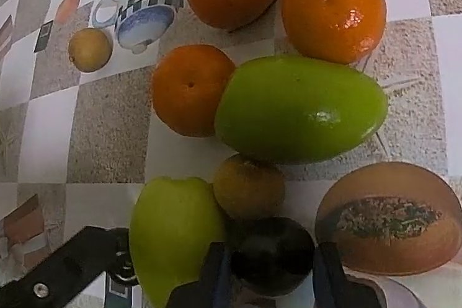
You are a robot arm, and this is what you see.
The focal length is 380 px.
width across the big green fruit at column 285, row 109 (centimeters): 3.4
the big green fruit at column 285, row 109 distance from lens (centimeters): 11.4
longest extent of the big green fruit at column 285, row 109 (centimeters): 5.1
